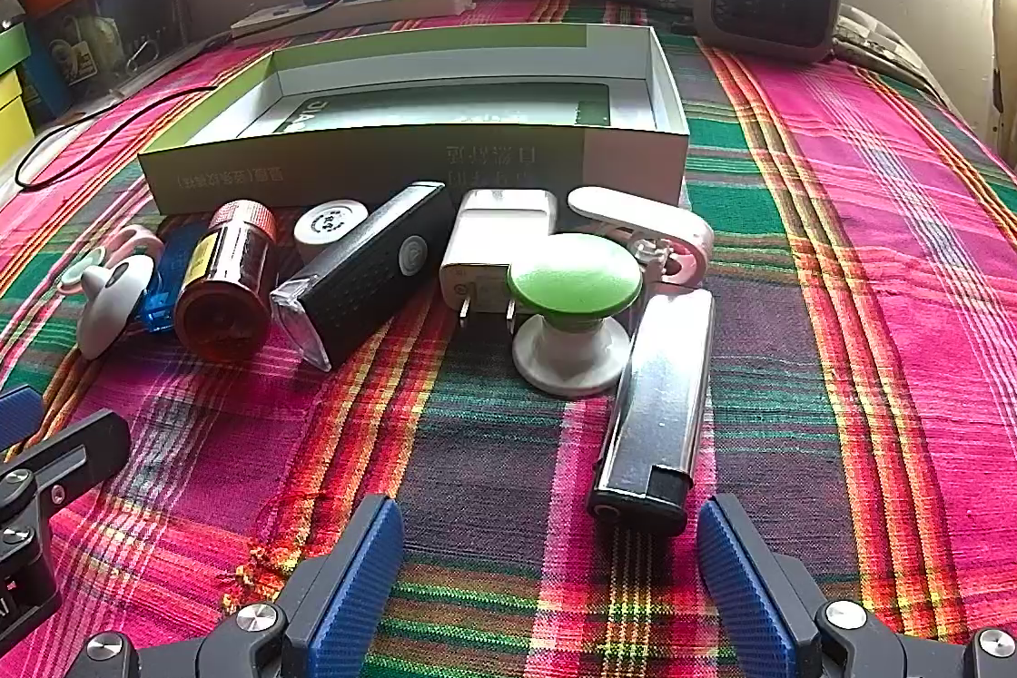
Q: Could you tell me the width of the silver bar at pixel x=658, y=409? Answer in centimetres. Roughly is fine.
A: 2cm
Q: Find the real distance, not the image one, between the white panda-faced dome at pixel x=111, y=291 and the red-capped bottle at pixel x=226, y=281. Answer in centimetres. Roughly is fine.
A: 6cm
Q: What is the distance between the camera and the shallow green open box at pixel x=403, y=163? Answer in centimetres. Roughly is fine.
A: 20cm
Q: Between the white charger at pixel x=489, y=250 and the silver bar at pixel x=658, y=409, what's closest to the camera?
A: the silver bar
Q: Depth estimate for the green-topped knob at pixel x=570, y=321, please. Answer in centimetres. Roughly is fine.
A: 14cm
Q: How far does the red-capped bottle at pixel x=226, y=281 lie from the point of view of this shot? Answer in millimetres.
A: 139mm
